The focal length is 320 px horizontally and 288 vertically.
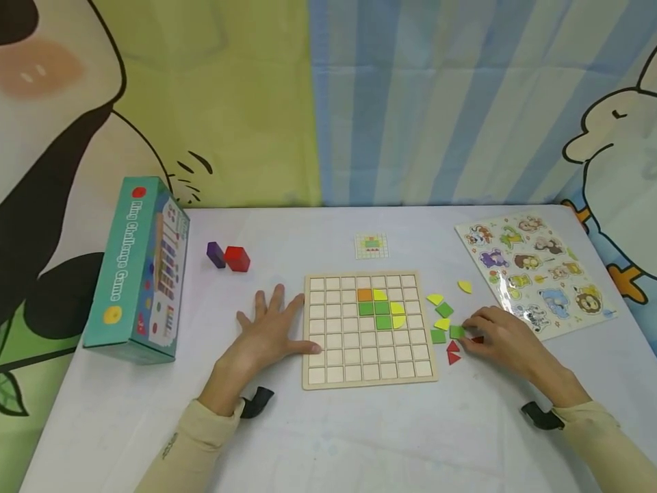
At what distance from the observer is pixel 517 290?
591mm

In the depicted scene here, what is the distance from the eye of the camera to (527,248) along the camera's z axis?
2.140 ft

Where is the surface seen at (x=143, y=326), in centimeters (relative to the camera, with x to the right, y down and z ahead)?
(-24.4, 11.9, 46.3)

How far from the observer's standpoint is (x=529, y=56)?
45.8cm

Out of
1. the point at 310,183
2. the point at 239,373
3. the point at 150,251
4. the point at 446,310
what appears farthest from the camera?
the point at 310,183

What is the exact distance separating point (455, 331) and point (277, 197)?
18.48 inches

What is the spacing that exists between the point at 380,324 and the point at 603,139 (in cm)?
61.9

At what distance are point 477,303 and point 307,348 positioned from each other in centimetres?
32.4

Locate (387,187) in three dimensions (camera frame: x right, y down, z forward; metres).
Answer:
(0.128, -0.140, 0.683)

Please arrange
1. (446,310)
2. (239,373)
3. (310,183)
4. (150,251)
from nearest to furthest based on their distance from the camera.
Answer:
(239,373)
(150,251)
(446,310)
(310,183)

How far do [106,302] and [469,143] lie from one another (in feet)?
2.130

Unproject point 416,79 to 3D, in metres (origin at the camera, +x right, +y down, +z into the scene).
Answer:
(0.135, -0.283, 0.477)

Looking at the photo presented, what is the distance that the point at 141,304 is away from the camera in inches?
18.24

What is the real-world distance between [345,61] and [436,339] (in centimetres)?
50.8

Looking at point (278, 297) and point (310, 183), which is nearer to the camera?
point (278, 297)

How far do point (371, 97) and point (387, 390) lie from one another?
0.518m

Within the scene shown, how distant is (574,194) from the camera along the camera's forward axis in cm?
71.1

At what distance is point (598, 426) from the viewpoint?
366mm

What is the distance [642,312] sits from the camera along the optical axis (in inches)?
22.14

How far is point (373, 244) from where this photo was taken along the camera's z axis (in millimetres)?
662

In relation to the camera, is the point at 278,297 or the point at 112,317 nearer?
the point at 112,317

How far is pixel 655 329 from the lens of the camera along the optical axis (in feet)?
1.752

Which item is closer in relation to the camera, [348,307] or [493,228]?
[348,307]
